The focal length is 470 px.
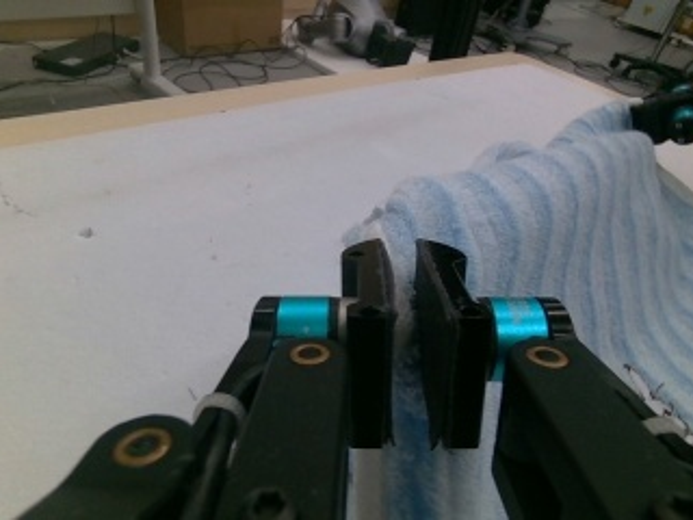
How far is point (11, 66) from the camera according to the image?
1820 mm

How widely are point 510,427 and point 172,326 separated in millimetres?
144

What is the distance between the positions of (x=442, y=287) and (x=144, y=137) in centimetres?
25.9

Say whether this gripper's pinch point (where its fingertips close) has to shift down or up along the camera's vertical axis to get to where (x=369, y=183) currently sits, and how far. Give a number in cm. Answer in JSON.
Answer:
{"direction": "up", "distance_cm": 5.4}

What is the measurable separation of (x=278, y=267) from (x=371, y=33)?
241.4cm

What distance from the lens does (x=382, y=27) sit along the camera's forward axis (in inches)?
91.39

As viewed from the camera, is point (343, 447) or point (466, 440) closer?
point (343, 447)

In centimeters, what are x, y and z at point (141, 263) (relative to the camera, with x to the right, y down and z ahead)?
(-8.9, 0.1, 20.5)

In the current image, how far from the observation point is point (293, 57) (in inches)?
93.02

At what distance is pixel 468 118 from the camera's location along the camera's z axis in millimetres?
390

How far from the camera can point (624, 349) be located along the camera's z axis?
0.566ft

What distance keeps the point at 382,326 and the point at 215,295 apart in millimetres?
136

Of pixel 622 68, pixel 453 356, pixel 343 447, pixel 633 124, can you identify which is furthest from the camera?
pixel 622 68

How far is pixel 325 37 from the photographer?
245.9cm

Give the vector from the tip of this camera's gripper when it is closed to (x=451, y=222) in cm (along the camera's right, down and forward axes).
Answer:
(1.6, -1.7, 1.0)

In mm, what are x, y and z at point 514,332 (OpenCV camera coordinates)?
(27, 12, 75)

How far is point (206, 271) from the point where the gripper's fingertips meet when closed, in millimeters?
117

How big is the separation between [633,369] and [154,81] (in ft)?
6.285

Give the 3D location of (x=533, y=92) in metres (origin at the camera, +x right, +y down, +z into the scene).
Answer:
(0.189, -0.170, 0.470)

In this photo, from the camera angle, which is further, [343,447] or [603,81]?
[603,81]

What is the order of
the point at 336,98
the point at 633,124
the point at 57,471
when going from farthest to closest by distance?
the point at 336,98, the point at 633,124, the point at 57,471

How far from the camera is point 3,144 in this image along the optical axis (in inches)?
10.21

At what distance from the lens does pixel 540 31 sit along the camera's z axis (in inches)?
133.62

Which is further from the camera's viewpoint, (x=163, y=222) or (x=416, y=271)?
(x=163, y=222)

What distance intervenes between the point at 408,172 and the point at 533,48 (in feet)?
11.362

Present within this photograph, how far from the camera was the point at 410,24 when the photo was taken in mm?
2596

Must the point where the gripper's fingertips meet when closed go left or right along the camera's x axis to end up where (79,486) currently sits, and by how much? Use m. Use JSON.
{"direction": "left", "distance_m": 0.039}
